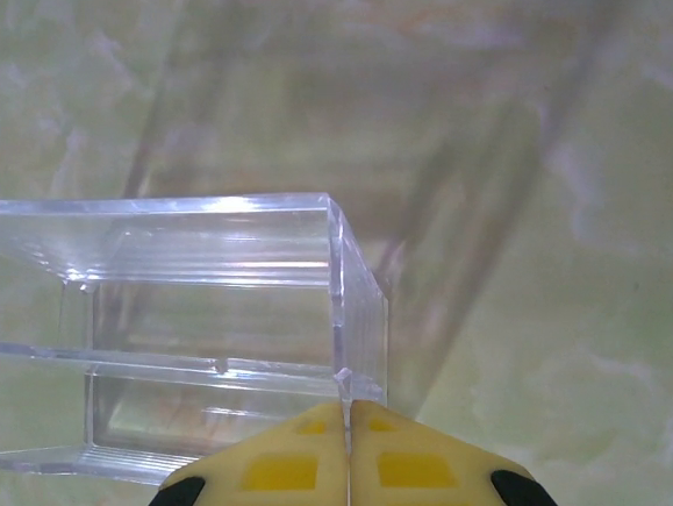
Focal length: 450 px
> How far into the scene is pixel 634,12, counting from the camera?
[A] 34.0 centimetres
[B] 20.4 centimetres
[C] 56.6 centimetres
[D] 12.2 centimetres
[D] 12.2 centimetres
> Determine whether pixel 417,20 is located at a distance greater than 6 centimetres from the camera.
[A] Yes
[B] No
[A] Yes
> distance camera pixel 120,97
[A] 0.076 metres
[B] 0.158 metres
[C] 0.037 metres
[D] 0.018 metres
[B] 0.158 metres
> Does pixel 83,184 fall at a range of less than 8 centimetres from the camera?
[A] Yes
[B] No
[B] No
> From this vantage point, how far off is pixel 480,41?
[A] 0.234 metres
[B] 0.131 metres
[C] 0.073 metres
[B] 0.131 metres
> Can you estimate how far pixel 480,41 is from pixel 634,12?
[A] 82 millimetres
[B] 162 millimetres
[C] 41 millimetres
[C] 41 millimetres
